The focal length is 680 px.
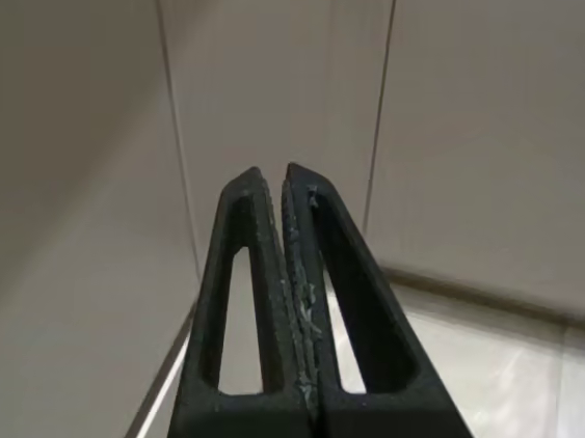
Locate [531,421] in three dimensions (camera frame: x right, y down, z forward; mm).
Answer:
(325, 281, 955)

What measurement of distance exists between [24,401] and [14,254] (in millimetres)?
82

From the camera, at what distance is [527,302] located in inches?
41.32

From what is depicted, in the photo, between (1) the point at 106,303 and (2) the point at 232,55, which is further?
(2) the point at 232,55

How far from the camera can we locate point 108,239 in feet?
1.216

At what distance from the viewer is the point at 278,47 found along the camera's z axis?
58.4 cm

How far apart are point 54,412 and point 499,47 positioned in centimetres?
57.5

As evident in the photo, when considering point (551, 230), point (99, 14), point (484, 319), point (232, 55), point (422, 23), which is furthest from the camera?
point (484, 319)

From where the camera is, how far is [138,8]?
1.124ft

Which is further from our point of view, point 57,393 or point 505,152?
point 505,152

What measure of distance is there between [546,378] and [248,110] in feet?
2.224

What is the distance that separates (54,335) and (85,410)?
7.4 centimetres

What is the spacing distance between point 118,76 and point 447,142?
55.9cm

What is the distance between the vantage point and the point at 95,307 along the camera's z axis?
372 mm

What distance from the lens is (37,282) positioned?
311 millimetres

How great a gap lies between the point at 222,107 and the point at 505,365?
27.44 inches

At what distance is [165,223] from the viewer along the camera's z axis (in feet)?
1.453

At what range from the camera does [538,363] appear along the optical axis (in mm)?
1015

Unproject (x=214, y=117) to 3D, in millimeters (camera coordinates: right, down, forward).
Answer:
(-58, -73, 482)

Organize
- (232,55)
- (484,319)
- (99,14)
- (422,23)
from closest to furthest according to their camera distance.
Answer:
1. (99,14)
2. (232,55)
3. (422,23)
4. (484,319)

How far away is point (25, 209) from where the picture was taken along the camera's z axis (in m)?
0.288

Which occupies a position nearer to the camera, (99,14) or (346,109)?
(99,14)

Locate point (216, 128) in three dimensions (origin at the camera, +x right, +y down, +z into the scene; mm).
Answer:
(-58, -66, 491)
